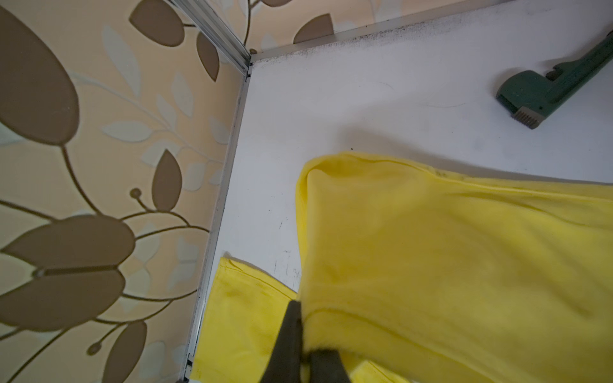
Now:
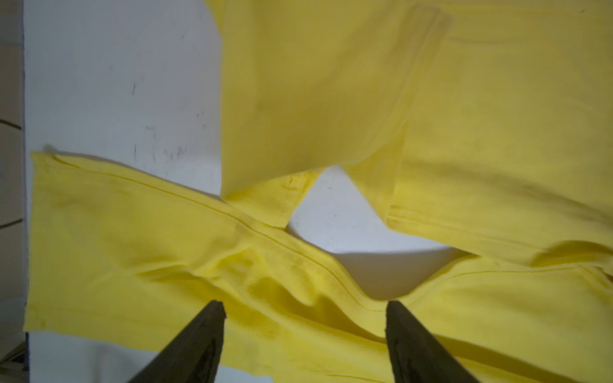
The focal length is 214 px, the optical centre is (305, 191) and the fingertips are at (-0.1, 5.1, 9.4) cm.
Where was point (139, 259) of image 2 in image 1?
[270, 349]
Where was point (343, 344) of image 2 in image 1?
out of view
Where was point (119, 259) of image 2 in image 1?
[257, 344]
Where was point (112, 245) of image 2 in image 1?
[253, 332]
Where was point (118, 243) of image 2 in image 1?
[258, 332]
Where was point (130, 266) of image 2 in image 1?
[265, 354]
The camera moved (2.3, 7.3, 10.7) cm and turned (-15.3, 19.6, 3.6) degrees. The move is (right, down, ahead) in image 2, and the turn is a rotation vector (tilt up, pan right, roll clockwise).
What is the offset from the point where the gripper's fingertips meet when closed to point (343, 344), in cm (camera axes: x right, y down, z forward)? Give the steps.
In image 1: out of view, so can't triangulate
Depth ~ 21.5 cm
Right of the camera ~ 3.8 cm
Down from the camera ~ 14.4 cm
Offset = (right, down, depth) - fingertips = (3.8, 14.4, 21.5) - (-0.1, 5.1, 9.4) = (3.9, 9.3, 12.1) cm
Between the fingers? no
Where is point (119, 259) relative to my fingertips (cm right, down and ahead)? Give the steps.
In image 1: (257, 344)
Lens distortion: small
Corrected for the turn = (257, 344) rotated by (15.3, -19.6, -3.6) degrees = (193, 288)
Parallax in x = 193 - 119 = 74 px
Pixels from centre = 193 - 305 = -112 px
Depth = (focal length * move right - pixels from centre * move ahead) / parallax = (214 * 2.3 - (-112) * 10.7) / 74 = (492.2 - (-1198.4)) / 74 = 1690.6 / 74 = 22.8 cm
Right of the camera ~ -19.9 cm
Down from the camera ~ 6.8 cm
Offset = (right, down, depth) - fingertips = (-19.9, 6.8, 22.8) - (-0.1, 5.1, 9.4) = (-19.8, 1.7, 13.4) cm
Between the fingers? no
